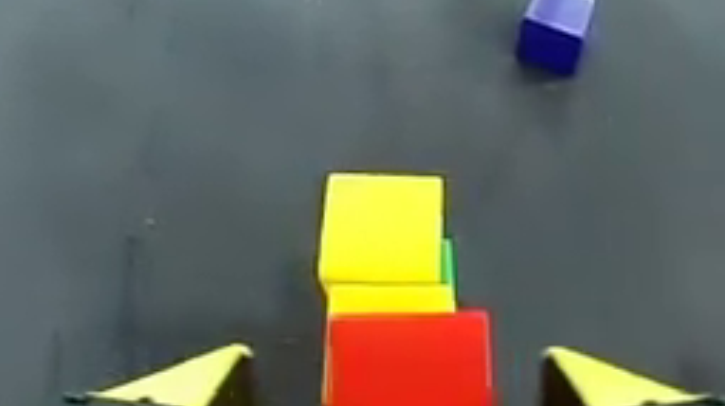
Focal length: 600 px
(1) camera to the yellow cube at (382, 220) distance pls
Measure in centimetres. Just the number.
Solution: 15.4
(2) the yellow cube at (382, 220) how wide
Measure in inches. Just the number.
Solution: 1.2
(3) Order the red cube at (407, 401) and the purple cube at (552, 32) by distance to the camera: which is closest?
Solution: red cube
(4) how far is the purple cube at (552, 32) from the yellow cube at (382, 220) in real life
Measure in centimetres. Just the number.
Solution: 15.7
